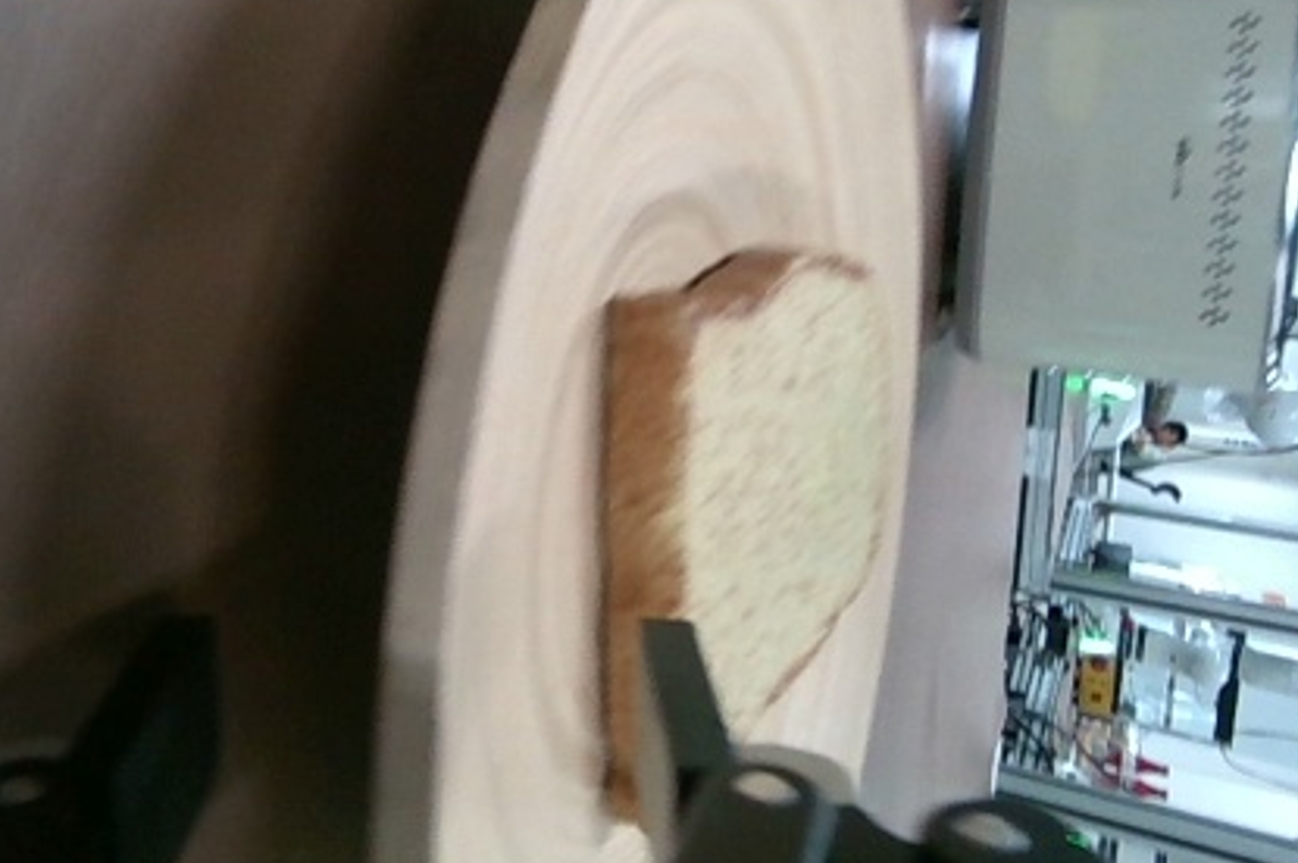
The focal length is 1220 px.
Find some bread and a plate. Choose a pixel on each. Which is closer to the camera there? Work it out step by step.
Bread: pixel (777, 489), depth ≈ 29.3 cm
Plate: pixel (555, 442), depth ≈ 23.3 cm
Compare the depths: 23.3 < 29.3
Closer: plate
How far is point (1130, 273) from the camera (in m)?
0.680
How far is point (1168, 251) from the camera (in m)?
0.668
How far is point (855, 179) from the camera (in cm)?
37.7
